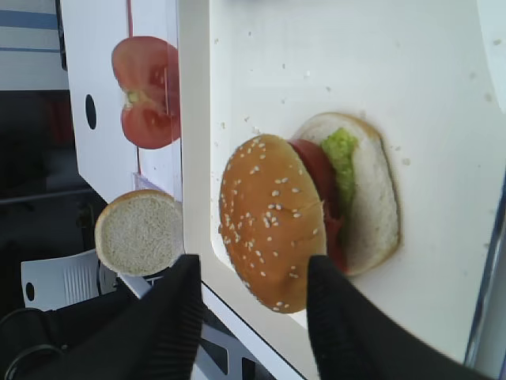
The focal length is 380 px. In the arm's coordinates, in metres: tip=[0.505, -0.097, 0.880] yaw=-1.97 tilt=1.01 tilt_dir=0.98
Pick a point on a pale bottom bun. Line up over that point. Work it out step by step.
Pale bottom bun: pixel (379, 199)
Spot straight below the gripper: (447, 226)
Gap right in the image ~ -0.028 m
Gap up in the image ~ 0.008 m
Image right, in the arm's axes = (cos(yaw), sin(yaw)) = (cos(-1.97), sin(-1.97)) = (-0.389, -0.921)
Image up, in the arm's axes = (-sin(yaw), cos(yaw)) = (0.921, -0.389)
Move = gap right * image right + gap up * image up = -0.028 * (-0.389, -0.921) + 0.008 * (0.921, -0.389) = (0.018, 0.023) m
New position = tip + move = (0.505, -0.097) + (0.018, 0.023) = (0.523, -0.074) m
Length of the move = sqrt(0.018**2 + 0.023**2) = 0.029 m
Lined up before the move (within 0.02 m)? 0.029 >= 0.02, so no
